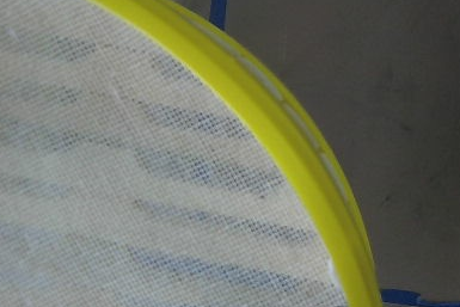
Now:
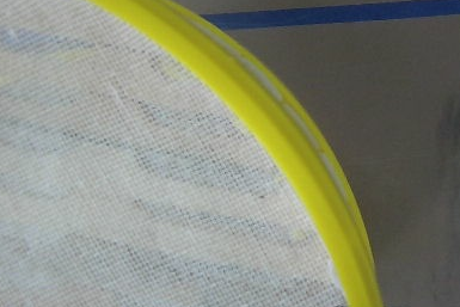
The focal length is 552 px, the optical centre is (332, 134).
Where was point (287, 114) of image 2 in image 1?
moved
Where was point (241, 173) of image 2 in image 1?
moved
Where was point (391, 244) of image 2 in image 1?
hidden
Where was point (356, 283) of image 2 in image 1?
moved
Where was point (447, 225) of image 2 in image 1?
hidden
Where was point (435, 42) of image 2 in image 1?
out of view
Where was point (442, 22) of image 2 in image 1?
out of view
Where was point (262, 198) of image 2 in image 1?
moved
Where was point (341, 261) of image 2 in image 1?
moved
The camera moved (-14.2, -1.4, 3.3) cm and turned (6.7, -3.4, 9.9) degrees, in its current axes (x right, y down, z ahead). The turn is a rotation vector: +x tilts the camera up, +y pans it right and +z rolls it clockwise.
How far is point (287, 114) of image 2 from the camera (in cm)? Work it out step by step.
Same point in image 1: it moved, so can't triangulate
Estimated depth ≈ 12.7 cm
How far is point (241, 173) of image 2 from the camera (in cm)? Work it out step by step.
Same point in image 1: it moved, so can't triangulate
Estimated depth ≈ 15.2 cm
